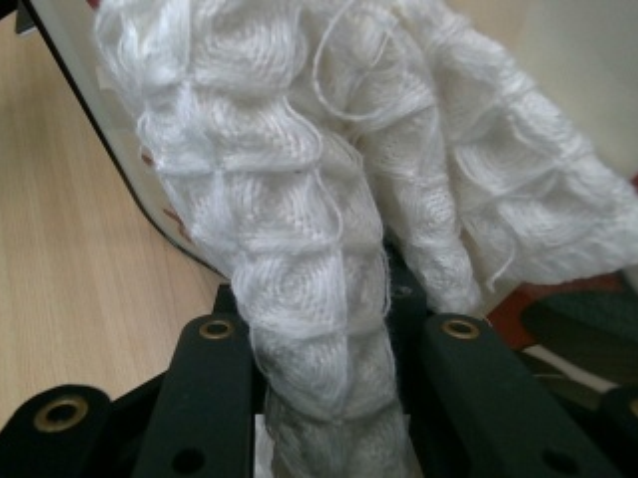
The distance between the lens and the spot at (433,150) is 7.8 cm.
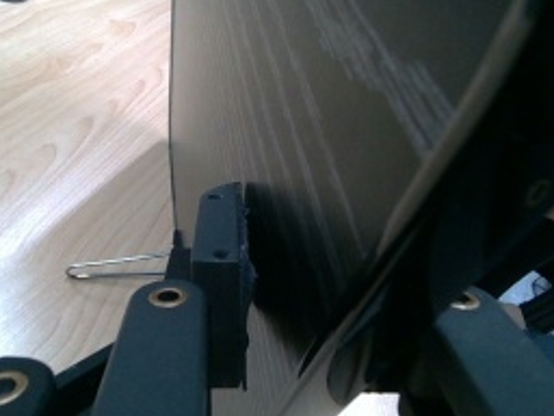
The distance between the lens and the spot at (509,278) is 62.0 cm.
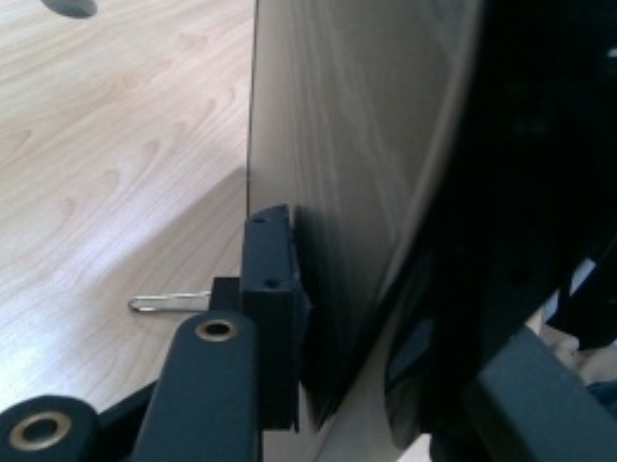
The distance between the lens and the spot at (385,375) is 6.6 cm.
